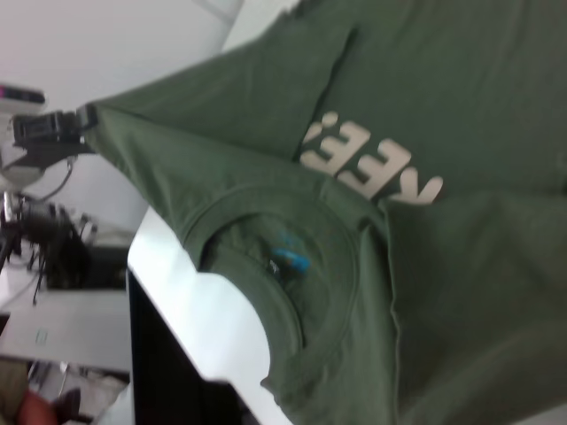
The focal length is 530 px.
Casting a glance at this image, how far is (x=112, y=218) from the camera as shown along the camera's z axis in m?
0.922

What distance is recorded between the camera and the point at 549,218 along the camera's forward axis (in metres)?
0.298

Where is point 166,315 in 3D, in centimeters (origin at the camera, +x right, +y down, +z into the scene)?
(-15.8, 13.2, 69.3)

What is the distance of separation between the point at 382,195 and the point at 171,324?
36.3cm

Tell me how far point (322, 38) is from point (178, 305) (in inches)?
14.29

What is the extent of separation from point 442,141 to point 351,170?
0.296ft

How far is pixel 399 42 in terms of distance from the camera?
48.9 cm

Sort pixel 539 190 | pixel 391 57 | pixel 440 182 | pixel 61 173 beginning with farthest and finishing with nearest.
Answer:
pixel 61 173, pixel 391 57, pixel 440 182, pixel 539 190

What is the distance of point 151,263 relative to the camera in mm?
793

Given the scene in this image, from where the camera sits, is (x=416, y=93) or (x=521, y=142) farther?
(x=416, y=93)

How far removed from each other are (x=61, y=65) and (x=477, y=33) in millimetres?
642

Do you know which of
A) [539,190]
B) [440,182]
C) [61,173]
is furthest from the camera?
[61,173]

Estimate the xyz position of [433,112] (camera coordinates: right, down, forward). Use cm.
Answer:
(11.3, -7.9, 42.1)

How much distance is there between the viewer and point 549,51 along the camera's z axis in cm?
35.5

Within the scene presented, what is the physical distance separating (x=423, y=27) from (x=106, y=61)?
0.558 metres

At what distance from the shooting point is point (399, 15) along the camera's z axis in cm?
50.7

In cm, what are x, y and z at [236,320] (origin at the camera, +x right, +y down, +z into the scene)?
(-5.4, 11.2, 55.8)

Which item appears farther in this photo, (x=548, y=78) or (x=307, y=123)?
(x=307, y=123)

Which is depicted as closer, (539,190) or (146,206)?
(539,190)

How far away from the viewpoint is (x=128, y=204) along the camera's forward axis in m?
0.928

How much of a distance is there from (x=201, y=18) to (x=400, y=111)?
559 millimetres

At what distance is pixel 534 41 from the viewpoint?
14.51 inches

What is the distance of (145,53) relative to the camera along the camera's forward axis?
2.868 feet
